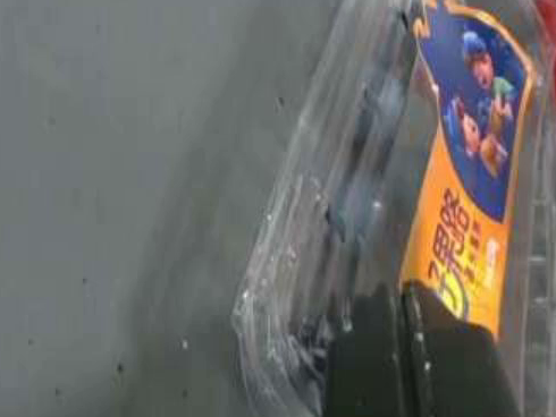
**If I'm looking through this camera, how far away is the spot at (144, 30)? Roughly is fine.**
It's roughly 14 centimetres from the lens.

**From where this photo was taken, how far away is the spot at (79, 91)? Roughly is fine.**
13 centimetres or so.

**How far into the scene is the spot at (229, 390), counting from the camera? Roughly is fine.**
It's roughly 12 centimetres from the lens.

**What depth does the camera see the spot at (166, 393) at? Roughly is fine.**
Looks like 11 centimetres.

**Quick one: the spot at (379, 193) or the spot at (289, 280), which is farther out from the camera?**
That's the spot at (379, 193).

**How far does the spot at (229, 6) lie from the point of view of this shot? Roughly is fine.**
16 centimetres.

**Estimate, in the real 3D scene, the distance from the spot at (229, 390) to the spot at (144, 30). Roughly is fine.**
Roughly 7 centimetres in a straight line.

